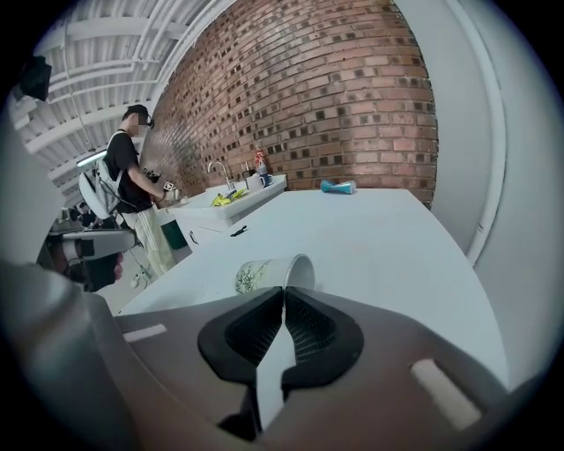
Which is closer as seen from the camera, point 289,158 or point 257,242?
point 257,242

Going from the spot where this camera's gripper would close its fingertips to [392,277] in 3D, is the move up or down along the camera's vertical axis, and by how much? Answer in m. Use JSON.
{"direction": "down", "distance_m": 0.026}

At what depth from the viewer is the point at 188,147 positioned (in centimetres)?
120.9

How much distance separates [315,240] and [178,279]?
30.8cm

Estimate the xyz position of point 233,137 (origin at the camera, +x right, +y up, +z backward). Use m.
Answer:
(-0.378, 0.645, -0.869)

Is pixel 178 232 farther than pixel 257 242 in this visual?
Yes

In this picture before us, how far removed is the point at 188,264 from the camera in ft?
0.893

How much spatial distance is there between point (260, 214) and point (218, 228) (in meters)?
0.289

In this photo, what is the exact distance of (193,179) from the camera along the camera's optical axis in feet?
4.701

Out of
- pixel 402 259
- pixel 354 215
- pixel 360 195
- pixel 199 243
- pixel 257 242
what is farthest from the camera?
pixel 199 243

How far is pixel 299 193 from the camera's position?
24.69 inches

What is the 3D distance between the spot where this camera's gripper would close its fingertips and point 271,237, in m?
0.213

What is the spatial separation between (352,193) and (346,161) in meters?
0.237

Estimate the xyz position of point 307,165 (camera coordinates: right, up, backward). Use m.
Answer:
(0.134, 0.335, -0.725)

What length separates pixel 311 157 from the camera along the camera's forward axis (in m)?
0.690

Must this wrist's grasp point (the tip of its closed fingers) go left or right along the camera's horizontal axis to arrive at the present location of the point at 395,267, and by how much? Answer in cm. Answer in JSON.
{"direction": "right", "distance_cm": 18.0}

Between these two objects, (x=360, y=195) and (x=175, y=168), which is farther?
(x=175, y=168)

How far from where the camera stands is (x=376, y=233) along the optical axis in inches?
9.66

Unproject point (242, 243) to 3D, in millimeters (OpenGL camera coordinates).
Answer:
(-102, -51, -318)

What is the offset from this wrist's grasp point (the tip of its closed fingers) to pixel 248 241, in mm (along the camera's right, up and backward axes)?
(-79, 6, -213)

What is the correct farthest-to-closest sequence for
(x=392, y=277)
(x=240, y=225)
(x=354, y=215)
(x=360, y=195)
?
(x=360, y=195)
(x=240, y=225)
(x=354, y=215)
(x=392, y=277)

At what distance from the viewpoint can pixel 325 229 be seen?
0.302 meters

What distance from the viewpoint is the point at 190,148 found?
1.185 meters

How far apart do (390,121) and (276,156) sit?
65.4 cm

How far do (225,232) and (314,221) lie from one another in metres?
0.271

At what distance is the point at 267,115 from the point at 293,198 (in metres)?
0.577

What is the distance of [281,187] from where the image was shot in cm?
79.2
